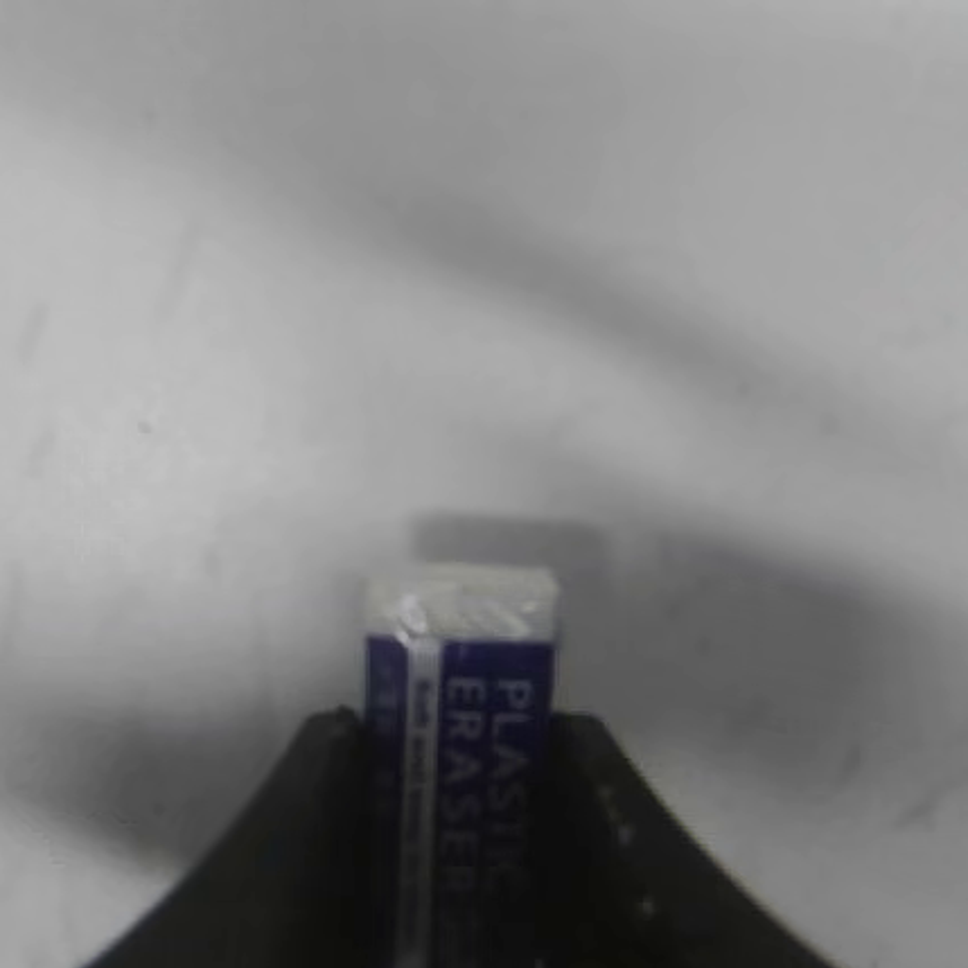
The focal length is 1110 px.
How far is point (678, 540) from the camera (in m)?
0.138
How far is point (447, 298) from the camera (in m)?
0.132
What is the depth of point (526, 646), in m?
0.108
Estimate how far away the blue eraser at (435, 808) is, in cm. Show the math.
Real size ≈ 1.6 cm
Opposite edges: (371, 806), (531, 811)
Apparent size = √((531 − 371)² + (811 − 806)²) = 160 px
Depth = focal length × real size / apparent size = 1110 × 1.6 / 160 = 11.1 cm
